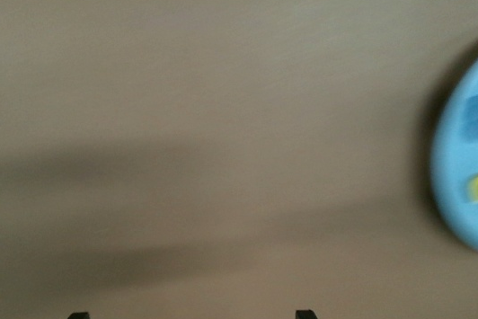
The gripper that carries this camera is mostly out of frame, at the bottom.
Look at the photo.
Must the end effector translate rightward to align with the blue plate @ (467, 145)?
Yes.
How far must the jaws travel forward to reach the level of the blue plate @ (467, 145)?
124 millimetres.
